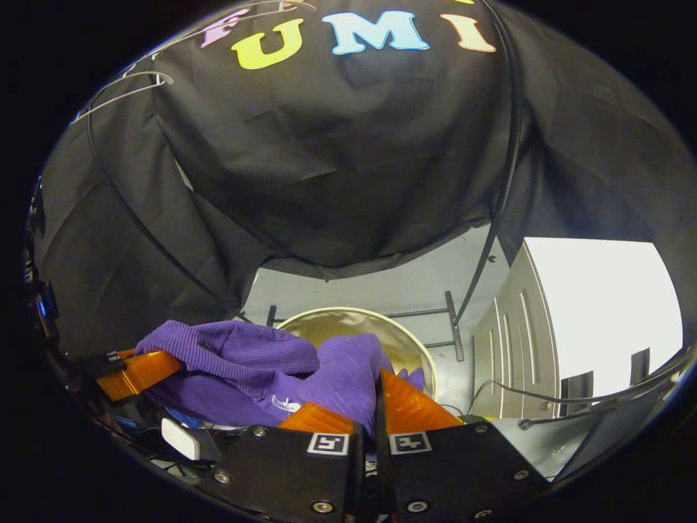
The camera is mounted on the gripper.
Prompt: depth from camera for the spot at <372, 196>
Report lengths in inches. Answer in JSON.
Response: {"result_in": 33.1}

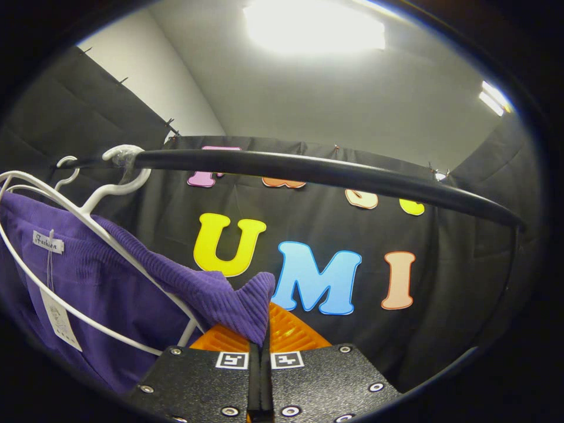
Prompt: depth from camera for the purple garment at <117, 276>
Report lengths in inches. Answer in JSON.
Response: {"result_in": 4.8}

